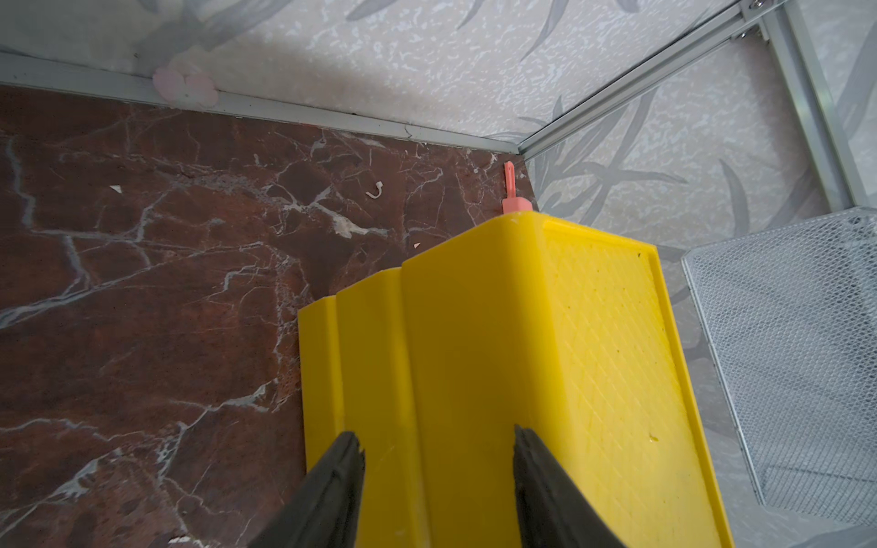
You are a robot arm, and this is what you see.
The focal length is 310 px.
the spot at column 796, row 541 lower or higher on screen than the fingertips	lower
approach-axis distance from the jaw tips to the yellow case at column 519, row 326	0.02 m
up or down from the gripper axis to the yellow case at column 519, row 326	up
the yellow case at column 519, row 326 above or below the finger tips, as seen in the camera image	above
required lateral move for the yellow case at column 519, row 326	right
